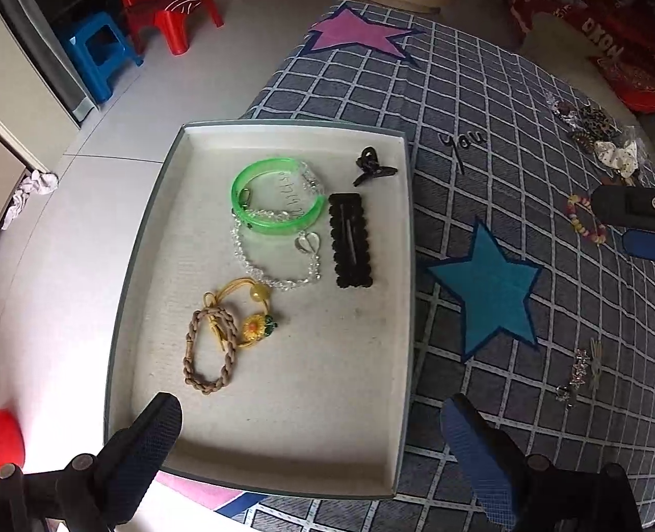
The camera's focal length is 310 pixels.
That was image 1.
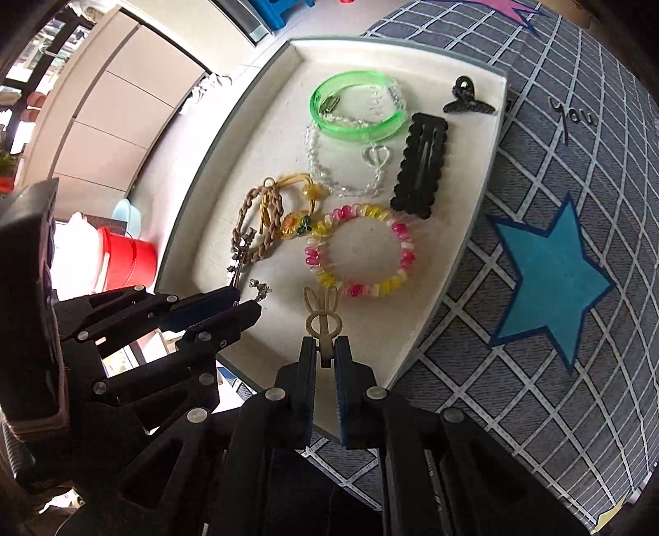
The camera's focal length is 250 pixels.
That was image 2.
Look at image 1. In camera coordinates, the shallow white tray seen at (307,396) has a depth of two hundred five millimetres.
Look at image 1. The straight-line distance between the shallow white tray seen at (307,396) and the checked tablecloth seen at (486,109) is three hundred ninety-seven millimetres.
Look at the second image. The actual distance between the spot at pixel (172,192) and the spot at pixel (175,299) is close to one thousand two hundred twenty-three millimetres.
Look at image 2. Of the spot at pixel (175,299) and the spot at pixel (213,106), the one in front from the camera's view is the spot at pixel (175,299).
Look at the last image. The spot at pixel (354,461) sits one hundred sixty-three millimetres from the camera.
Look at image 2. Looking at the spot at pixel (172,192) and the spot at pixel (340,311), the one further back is the spot at pixel (172,192).
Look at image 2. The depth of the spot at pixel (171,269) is two hundred six millimetres.
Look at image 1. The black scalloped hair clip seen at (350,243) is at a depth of two hundred forty-four millimetres.
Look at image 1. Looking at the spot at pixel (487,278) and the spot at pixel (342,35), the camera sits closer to the spot at pixel (487,278).
